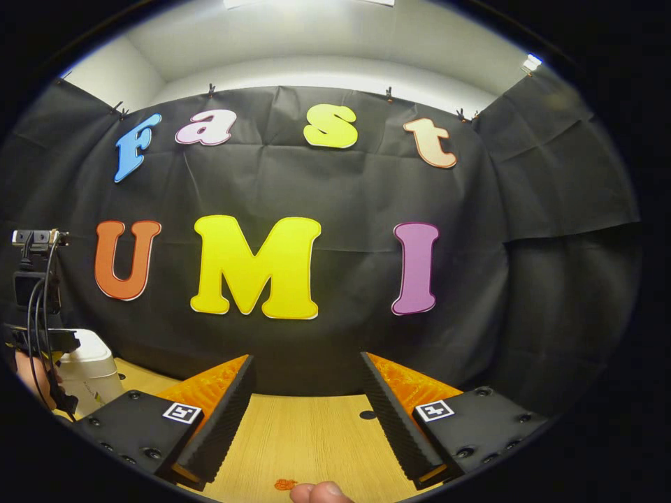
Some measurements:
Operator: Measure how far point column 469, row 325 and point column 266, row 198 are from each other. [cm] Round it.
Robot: 84cm
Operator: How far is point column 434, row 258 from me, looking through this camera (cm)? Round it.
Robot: 68cm
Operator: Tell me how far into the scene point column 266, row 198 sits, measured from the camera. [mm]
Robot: 611mm
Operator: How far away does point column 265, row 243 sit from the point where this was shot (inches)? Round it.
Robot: 23in
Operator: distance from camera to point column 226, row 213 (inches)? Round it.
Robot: 23in
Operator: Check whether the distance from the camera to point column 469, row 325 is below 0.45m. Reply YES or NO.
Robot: NO
